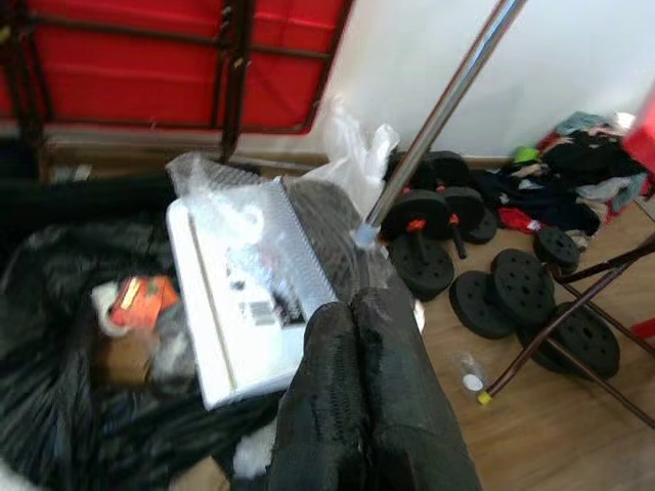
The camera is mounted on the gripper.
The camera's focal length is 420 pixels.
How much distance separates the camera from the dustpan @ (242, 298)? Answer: 0.478 meters
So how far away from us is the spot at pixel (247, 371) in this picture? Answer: 0.417 meters
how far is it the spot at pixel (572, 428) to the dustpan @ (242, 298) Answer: 1.042 meters
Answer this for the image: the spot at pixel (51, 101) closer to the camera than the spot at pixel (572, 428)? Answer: Yes
